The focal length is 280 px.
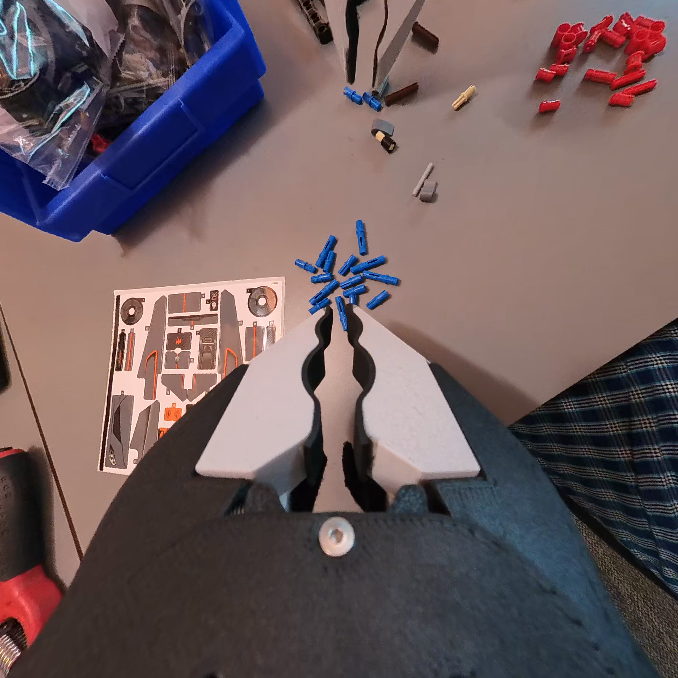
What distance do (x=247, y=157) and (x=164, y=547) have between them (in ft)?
0.872

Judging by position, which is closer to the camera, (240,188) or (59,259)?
(240,188)

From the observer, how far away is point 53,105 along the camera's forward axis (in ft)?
0.557

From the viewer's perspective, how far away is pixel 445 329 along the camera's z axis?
0.581ft

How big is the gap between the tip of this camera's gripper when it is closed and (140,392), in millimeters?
189

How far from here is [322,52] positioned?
22.9 centimetres

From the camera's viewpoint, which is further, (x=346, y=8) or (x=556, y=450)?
(x=556, y=450)

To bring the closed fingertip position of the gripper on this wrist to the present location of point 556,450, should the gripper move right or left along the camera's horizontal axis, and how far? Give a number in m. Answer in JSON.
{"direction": "right", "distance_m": 0.198}

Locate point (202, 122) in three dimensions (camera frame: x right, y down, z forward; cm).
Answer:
(-10.1, -16.1, 21.1)

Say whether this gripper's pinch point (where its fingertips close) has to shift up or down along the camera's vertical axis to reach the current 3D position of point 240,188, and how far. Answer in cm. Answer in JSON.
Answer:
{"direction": "up", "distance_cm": 10.7}

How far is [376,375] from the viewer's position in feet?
0.294

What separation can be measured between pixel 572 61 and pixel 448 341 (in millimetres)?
193

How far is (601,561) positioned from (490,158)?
1068 millimetres

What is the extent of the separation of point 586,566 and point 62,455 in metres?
0.345

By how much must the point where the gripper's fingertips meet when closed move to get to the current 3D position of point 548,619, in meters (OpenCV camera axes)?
(0.030, 0.055, -0.111)

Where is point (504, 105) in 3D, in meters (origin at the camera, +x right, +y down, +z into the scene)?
(0.108, -0.152, 0.186)

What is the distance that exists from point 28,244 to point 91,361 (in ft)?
0.529

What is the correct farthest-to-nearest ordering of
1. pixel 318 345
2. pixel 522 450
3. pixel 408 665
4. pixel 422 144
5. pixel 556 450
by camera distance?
pixel 556 450
pixel 422 144
pixel 318 345
pixel 522 450
pixel 408 665

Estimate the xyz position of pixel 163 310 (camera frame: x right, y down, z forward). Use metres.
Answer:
(-0.145, -0.024, 0.236)

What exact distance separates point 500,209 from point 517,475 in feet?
0.564

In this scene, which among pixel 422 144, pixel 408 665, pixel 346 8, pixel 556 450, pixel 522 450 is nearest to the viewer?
pixel 408 665

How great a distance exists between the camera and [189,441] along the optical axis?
0.229 feet

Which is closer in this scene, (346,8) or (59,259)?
(346,8)

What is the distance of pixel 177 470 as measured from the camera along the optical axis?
6.4 centimetres

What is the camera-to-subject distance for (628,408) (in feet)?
0.708

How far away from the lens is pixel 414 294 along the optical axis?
7.28 inches

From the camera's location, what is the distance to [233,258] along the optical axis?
225mm
